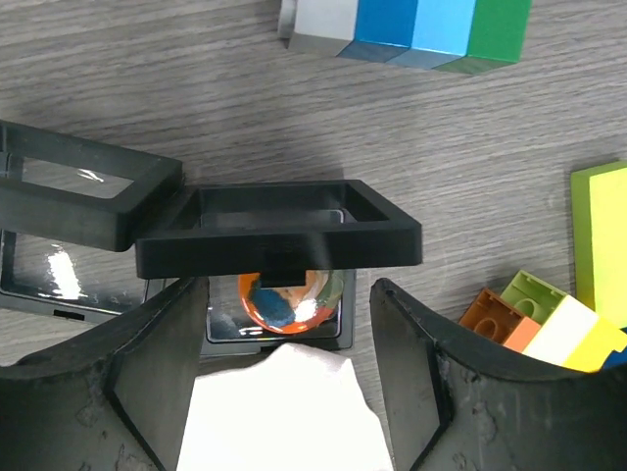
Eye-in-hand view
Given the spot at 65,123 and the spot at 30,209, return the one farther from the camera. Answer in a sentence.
The spot at 65,123 is the more distant one.
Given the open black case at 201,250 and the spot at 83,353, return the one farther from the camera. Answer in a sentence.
The open black case at 201,250 is the more distant one.
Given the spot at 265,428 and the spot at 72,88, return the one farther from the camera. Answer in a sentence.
The spot at 265,428 is the more distant one.
